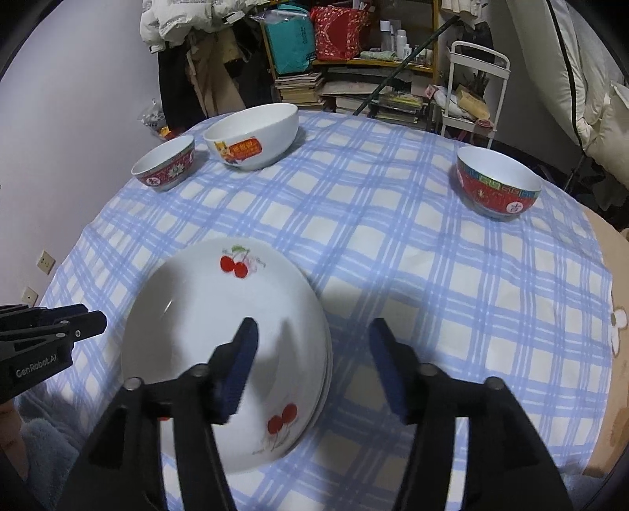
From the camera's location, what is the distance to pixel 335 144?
1.032 feet

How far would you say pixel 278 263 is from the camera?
0.18 meters

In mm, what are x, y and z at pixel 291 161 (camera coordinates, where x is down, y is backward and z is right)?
(-130, -297, -29)

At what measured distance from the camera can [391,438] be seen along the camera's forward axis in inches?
5.16

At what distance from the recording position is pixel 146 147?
3.067 ft

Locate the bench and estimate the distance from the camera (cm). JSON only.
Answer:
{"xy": [393, 243], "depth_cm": 21.4}

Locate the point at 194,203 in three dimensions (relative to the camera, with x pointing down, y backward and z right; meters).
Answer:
(-0.075, -0.285, -0.156)

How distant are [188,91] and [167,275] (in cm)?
105.0

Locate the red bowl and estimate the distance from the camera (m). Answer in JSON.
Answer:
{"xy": [497, 189], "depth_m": 0.174}

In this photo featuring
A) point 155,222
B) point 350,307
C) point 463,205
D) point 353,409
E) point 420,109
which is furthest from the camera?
point 420,109

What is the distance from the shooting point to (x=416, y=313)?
7.03 inches

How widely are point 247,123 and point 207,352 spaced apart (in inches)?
13.07

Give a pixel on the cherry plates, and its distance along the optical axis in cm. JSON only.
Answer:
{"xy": [220, 333], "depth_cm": 18.9}

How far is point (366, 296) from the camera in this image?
192mm

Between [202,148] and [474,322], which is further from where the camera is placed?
[202,148]

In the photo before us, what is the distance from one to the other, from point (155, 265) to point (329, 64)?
3.302 feet

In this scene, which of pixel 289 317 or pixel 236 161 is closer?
pixel 289 317

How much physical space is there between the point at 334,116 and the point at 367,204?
250 millimetres

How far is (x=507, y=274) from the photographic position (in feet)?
0.58

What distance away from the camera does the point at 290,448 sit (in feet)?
0.36
